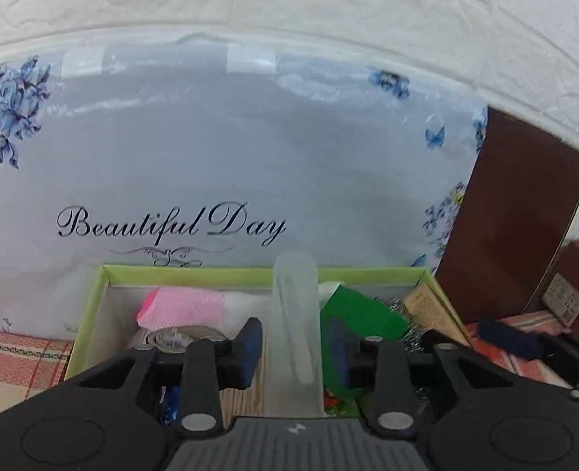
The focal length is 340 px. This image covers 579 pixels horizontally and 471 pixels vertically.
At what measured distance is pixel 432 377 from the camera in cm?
8.5

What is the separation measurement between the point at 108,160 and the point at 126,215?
0.042m

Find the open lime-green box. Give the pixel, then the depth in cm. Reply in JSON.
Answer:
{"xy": [211, 273], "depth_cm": 24.9}

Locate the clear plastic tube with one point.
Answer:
(294, 326)

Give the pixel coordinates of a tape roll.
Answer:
[175,339]

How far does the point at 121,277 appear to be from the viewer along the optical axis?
23.8 centimetres

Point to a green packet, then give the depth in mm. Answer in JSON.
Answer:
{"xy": [359, 316], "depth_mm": 203}

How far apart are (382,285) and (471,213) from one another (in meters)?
0.107

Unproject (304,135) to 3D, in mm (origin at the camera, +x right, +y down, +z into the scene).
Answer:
(10, -65, 209)

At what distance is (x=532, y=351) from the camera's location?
0.525 ft

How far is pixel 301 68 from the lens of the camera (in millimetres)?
187

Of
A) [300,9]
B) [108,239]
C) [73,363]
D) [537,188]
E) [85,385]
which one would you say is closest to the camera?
[85,385]

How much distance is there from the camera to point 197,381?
0.076 metres

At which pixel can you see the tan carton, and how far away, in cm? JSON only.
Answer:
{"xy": [430, 312], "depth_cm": 26.7}

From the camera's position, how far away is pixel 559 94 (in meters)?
0.240

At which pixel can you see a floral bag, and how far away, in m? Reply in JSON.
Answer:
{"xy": [211, 154], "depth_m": 0.204}

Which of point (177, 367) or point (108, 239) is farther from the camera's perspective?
point (108, 239)

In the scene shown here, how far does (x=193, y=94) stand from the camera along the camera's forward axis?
0.598 ft

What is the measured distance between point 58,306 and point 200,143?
20.4 cm

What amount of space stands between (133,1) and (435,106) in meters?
0.221

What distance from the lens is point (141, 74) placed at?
0.169m

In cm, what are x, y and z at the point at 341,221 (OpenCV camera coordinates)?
(3.9, -1.1, 24.9)

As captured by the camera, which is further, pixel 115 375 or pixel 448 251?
pixel 448 251
